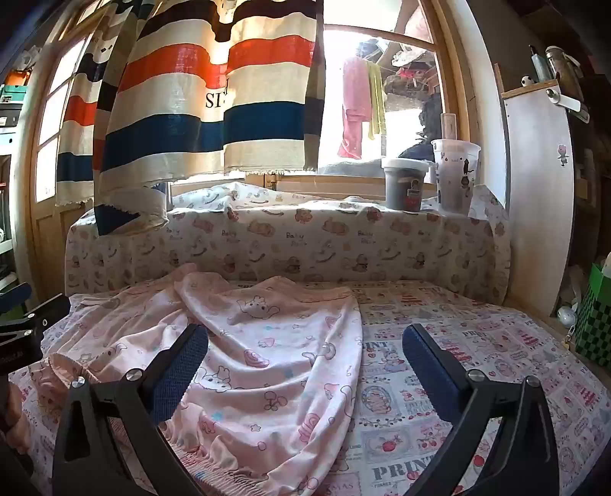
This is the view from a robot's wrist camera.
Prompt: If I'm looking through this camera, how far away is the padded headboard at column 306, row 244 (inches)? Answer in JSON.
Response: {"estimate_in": 16.8}

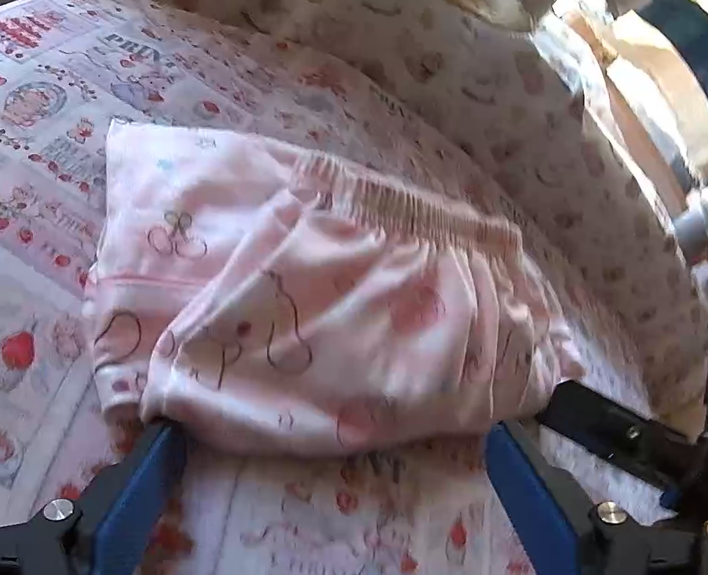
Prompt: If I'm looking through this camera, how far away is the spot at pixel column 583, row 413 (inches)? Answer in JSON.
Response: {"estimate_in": 5.9}

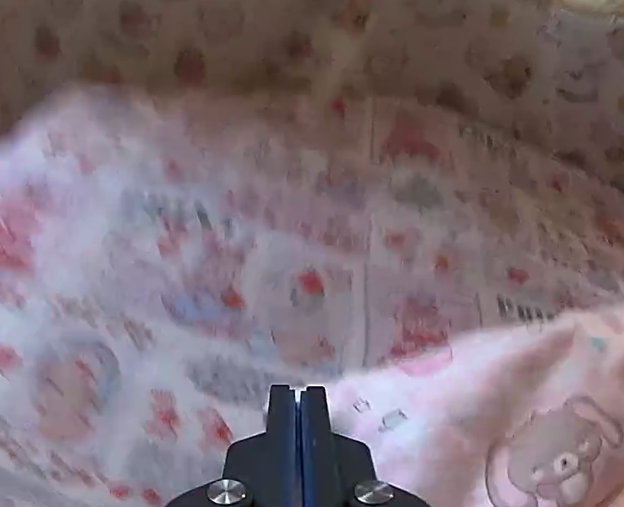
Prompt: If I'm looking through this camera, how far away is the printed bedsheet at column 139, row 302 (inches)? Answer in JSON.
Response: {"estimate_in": 6.1}

